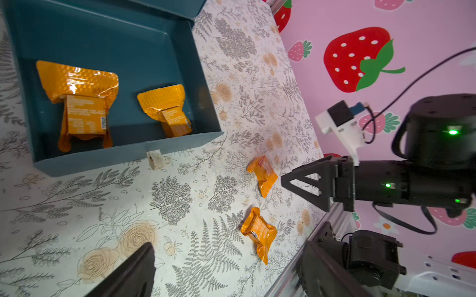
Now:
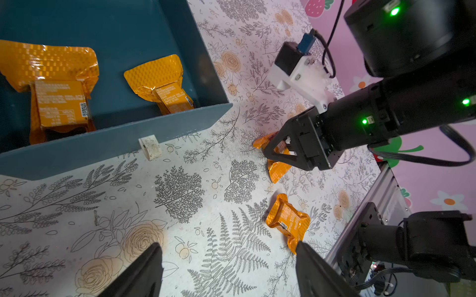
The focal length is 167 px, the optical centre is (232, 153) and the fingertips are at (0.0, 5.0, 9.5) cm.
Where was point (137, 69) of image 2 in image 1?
[149, 93]
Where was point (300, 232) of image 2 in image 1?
[267, 241]
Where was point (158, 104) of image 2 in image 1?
[162, 123]
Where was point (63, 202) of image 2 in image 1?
[74, 198]
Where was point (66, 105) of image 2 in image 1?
[90, 117]
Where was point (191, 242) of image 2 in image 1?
[177, 242]
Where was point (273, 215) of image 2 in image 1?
[247, 225]
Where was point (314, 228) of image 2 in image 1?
[279, 239]
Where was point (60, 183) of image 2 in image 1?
[73, 181]
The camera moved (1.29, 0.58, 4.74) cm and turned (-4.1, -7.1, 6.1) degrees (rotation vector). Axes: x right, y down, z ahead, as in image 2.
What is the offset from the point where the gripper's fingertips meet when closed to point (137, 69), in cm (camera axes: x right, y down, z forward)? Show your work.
Same point in image 1: (149, 93)
Lens distortion: small
With the camera's turn undone = (149, 93) rotated by (4.1, 7.1, -6.1) degrees = (165, 91)
Shift in x = 165 - 137 = 28 px
Pixels from centre = 165 - 232 = -67 px
Depth = (focal length × move right - pixels from centre × move ahead) / shift = (167 × 1.29 - (-67) × 4.74) / 28 = (215.43 - (-317.58)) / 28 = 533.01 / 28 = 19.0 cm
Right of the camera ≈ -10.7 cm
Down from the camera ≈ -9.1 cm
From the fingertips = (right, down, depth) - fingertips = (-10.7, -9.1, 19.0) - (0.0, 5.0, 9.5) = (-10.7, -14.1, 9.5) cm
Is that point where the fingertips would close? no
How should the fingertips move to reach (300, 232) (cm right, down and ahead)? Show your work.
Same point in image 1: (267, 241)
Lens distortion: small
With the camera's turn undone = (267, 241) rotated by (4.1, 7.1, -6.1) degrees = (296, 224)
Shift in y = 224 - 232 = -8 px, too small to triangulate
Estimated depth ≈ 25.0 cm
Right of the camera ≈ 10.2 cm
Down from the camera ≈ 11.0 cm
From the fingertips = (right, down, depth) - fingertips = (10.2, 11.0, 25.0) - (0.0, 5.0, 9.5) = (10.2, 6.0, 15.5) cm
Is that point where the fingertips would close? no
